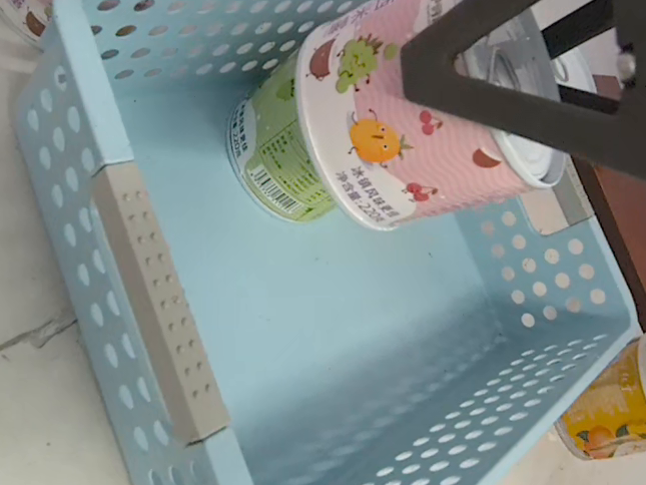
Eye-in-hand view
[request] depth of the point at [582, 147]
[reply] Maybe 16 centimeters.
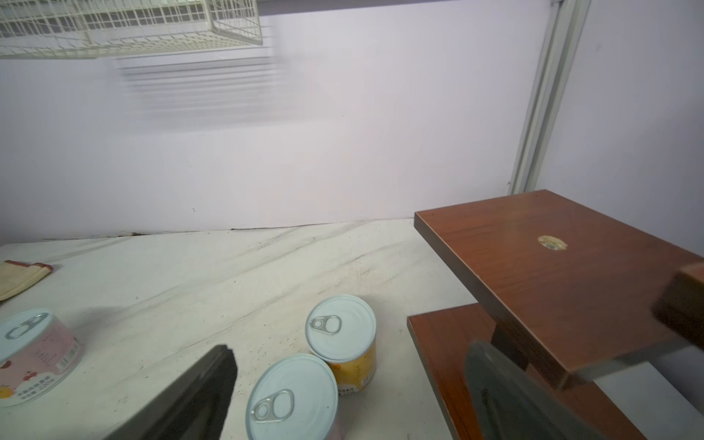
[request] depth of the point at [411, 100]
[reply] Maybe 42 centimeters.
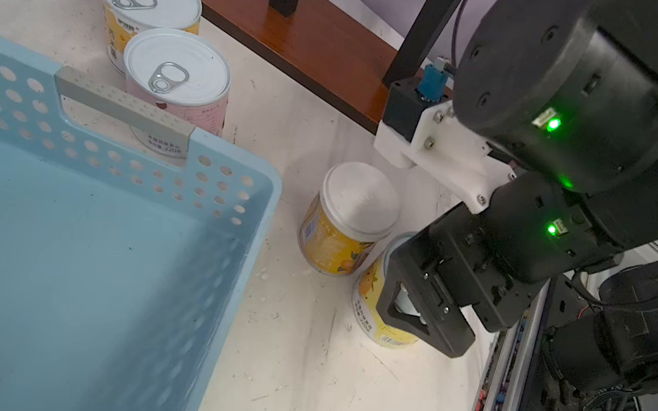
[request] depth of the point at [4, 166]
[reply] Maybe 30 centimeters.
